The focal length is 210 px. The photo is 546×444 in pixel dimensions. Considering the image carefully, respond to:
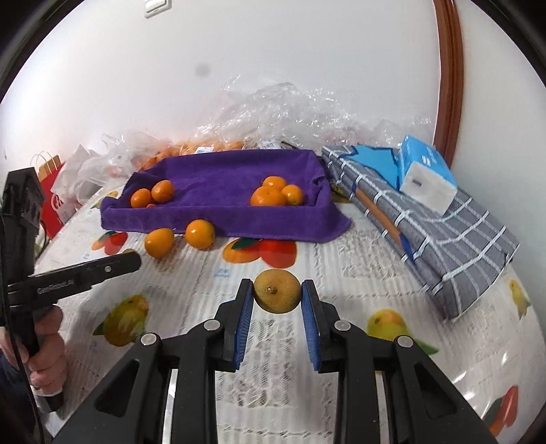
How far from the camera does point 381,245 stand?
228mm

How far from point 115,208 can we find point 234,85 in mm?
404

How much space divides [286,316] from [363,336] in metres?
0.108

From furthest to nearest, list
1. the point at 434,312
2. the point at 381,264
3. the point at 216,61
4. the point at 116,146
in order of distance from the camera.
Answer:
the point at 216,61, the point at 116,146, the point at 381,264, the point at 434,312

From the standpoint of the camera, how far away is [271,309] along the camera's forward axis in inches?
4.25

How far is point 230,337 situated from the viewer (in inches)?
2.84

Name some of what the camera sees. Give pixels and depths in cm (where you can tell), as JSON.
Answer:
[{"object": "towel", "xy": [225, 202]}, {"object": "tissue pack", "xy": [427, 178], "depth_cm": 23.4}, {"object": "folded cloth", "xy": [444, 232], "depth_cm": 21.2}, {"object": "table", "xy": [358, 283], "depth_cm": 19.0}]

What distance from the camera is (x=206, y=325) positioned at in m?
0.076

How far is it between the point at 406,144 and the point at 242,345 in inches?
15.37

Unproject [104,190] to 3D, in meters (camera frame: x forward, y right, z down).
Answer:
(0.400, -0.448, -0.109)

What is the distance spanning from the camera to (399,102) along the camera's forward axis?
16.17 inches

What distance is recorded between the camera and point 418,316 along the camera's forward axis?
0.507 feet

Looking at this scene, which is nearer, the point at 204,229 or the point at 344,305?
the point at 344,305

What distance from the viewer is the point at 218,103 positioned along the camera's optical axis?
18.00 inches

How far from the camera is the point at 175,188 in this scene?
0.354m

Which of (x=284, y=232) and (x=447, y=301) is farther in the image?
(x=284, y=232)

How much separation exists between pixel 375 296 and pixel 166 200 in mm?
328

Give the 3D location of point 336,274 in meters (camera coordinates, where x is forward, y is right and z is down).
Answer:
(0.201, 0.059, 0.042)
